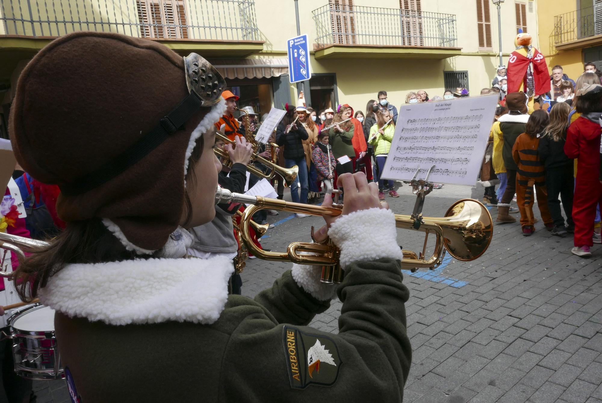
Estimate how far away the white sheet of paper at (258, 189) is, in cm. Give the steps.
Endpoints: (246, 191), (277, 195)
True size ≈ 21.0 cm
Size in the image = √((277 − 246)² + (195 − 191)²) = 31 px
Focal length ≈ 460 px
Depth = focal length × true size / size in the image = 460 × 21.0 / 31 = 311.6 cm
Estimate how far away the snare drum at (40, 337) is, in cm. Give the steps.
Endpoints: (31, 305), (42, 380)
True size ≈ 34.5 cm
Size in the image = √((42 − 31)² + (380 − 305)²) = 76 px
Depth = focal length × true size / size in the image = 460 × 34.5 / 76 = 208.8 cm
